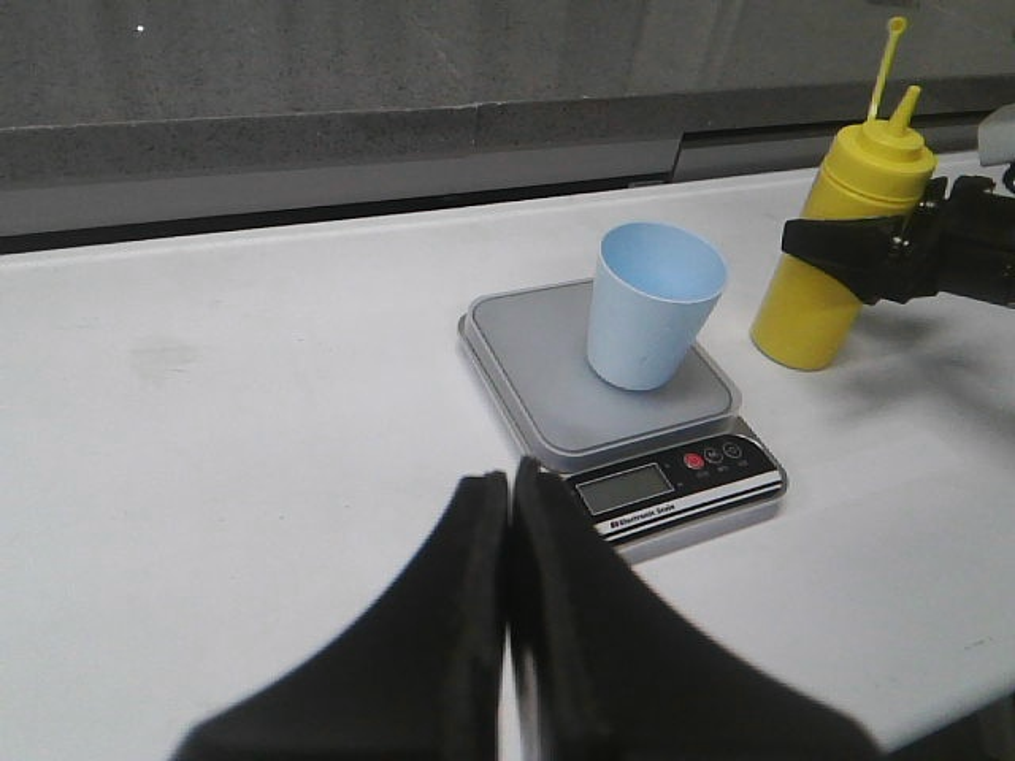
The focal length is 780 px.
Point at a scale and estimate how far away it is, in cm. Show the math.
Location: (668, 471)
Edge pixels: (514, 292), (732, 529)
Span in the image = sqrt((732 - 514)**2 + (529 - 292)**2) = 322 px
Actual span ~ 20.7 cm
Depth = focal length * actual span / span in the image = 780 * 20.7 / 322 = 50.1 cm
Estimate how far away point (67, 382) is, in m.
0.474
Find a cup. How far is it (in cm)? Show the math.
Location: (660, 276)
Edge pixels: (638, 388), (670, 225)
Span in the image = sqrt((670 - 638)**2 + (388 - 225)**2) = 166 px
Actual span ~ 10.0 cm
Depth = focal length * actual span / span in the image = 780 * 10.0 / 166 = 47.0 cm
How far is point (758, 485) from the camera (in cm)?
46.0
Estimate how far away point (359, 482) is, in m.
0.447
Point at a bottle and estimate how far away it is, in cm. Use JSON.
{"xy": [879, 165], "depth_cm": 46.6}
